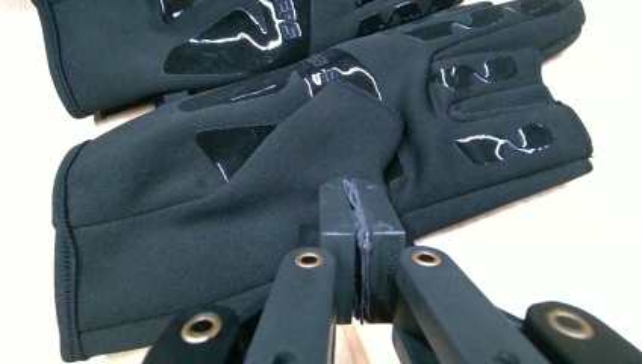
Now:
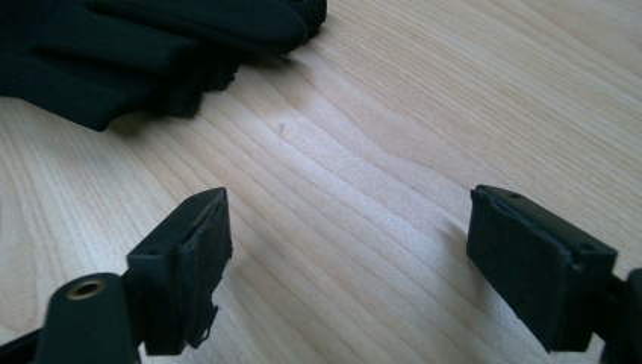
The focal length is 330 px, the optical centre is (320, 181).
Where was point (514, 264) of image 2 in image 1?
on the gripper
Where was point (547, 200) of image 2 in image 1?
out of view
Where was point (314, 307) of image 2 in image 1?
out of view
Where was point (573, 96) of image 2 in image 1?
out of view
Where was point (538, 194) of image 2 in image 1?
out of view
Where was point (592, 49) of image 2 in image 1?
out of view
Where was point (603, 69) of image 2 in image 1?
out of view
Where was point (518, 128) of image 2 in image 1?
out of view
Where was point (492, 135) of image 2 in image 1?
out of view
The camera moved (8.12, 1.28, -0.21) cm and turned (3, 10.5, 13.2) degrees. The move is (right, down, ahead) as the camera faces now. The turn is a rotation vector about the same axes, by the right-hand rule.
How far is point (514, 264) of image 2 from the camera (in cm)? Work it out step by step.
Match in image 1: it moves with the camera, so can't triangulate
Depth by eye ≈ 7.3 cm
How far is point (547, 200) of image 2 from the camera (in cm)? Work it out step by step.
Match in image 1: out of view, so can't triangulate
Depth by eye ≈ 11.4 cm
